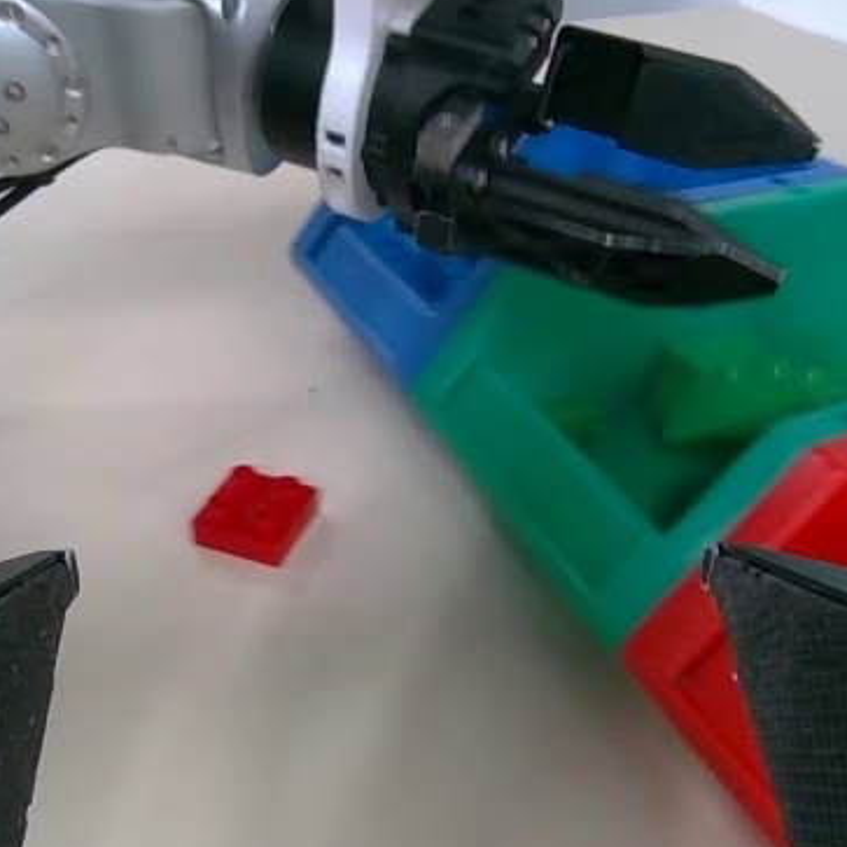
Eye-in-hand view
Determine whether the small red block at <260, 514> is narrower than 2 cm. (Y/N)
N
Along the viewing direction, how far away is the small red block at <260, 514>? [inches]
11.6 in
